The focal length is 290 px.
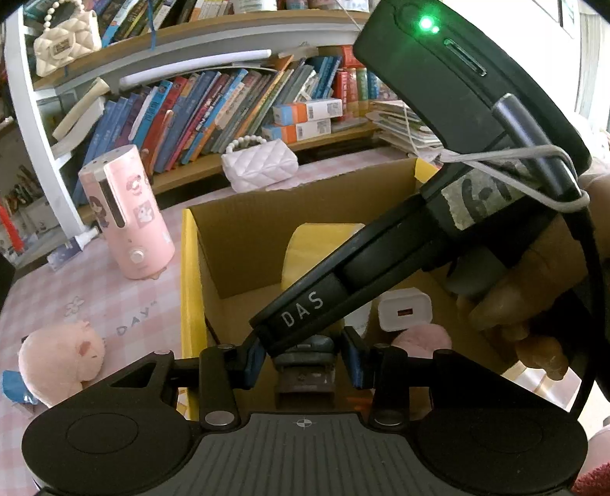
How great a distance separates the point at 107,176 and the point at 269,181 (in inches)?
11.63

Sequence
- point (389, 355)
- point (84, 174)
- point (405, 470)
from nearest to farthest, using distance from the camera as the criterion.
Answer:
point (405, 470) → point (389, 355) → point (84, 174)

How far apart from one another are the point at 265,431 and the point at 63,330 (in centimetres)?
27.8

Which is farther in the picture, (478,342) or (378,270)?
(478,342)

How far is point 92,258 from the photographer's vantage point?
1.332ft

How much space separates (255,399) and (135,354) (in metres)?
0.15

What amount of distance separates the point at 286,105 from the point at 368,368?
1.914 ft

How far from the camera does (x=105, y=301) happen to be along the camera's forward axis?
1.054ft

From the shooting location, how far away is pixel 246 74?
52.6cm

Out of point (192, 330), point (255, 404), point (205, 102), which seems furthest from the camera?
point (205, 102)

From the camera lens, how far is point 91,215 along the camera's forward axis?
457mm

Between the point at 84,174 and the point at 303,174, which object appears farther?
the point at 303,174

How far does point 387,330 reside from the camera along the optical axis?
0.734ft

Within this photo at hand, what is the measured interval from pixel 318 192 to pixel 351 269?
0.17 meters

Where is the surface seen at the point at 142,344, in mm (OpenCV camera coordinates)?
(-178, 102, 267)

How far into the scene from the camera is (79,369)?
202 millimetres

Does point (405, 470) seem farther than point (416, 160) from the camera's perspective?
No

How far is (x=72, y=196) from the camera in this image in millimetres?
463

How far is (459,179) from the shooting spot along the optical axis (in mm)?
82

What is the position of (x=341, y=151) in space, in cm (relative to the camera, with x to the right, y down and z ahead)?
(8.6, -22.8, 65.5)

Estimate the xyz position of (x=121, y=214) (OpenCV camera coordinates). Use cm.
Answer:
(-21.5, -4.2, 28.9)

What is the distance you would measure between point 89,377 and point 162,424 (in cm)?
26.5

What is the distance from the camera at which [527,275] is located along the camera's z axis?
0.254 feet
